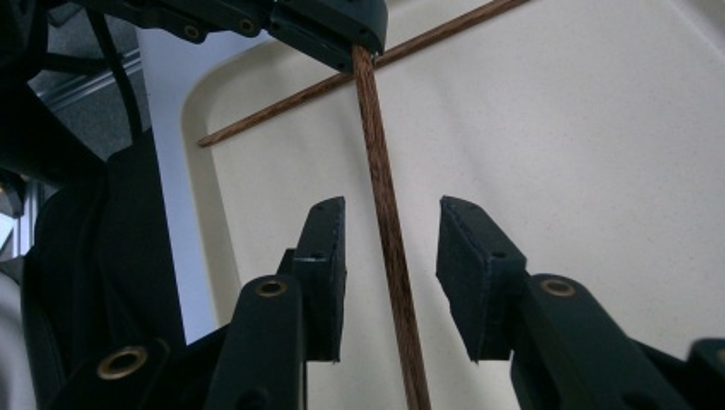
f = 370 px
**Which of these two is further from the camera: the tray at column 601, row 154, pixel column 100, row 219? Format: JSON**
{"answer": "pixel column 100, row 219"}

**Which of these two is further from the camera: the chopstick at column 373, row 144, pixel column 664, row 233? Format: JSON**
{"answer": "pixel column 664, row 233"}

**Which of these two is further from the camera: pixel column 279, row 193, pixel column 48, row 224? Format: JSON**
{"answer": "pixel column 48, row 224"}

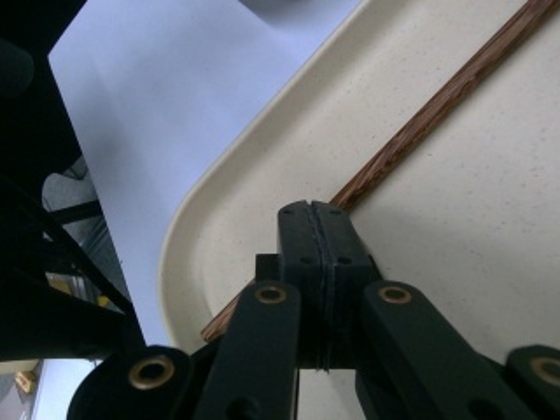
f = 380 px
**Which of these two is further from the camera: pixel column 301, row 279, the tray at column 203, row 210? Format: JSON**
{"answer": "tray at column 203, row 210"}

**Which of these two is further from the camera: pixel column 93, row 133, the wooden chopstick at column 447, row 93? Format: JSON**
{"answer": "pixel column 93, row 133"}

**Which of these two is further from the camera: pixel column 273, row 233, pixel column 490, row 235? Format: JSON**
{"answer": "pixel column 273, row 233"}

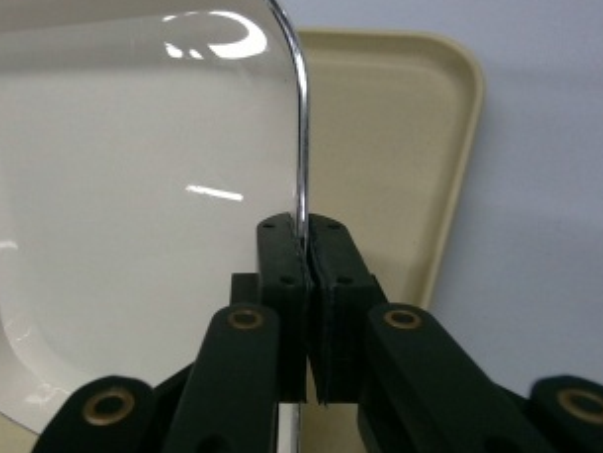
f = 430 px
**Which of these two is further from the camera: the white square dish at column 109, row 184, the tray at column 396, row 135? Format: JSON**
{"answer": "tray"}

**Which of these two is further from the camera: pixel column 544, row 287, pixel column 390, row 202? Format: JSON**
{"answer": "pixel column 390, row 202"}

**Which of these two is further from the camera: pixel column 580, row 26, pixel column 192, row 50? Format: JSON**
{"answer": "pixel column 580, row 26"}

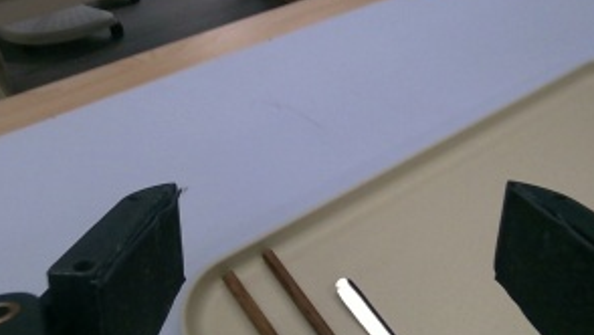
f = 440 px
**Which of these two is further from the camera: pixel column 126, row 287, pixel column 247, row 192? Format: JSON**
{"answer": "pixel column 247, row 192"}

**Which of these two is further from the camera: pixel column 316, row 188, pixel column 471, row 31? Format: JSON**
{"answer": "pixel column 471, row 31"}

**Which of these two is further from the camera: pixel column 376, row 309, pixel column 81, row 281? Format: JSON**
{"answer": "pixel column 376, row 309"}

